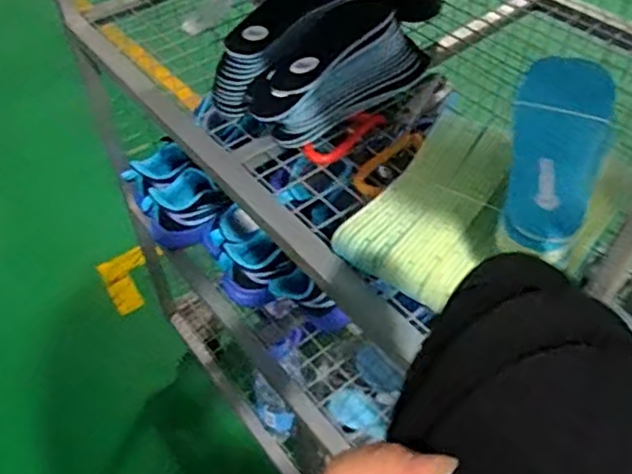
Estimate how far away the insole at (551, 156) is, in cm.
43.1
